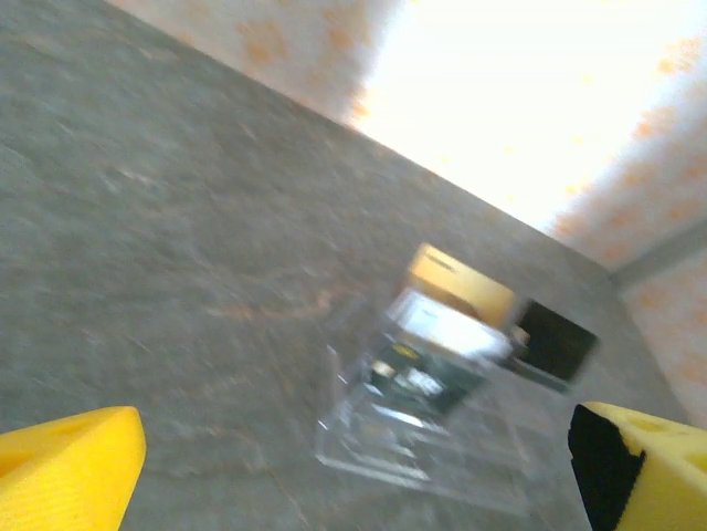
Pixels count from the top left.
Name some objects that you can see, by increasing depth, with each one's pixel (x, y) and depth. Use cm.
1. yellow box: [436, 274], 28.6 cm
2. clear plastic container: [502, 448], 38.2 cm

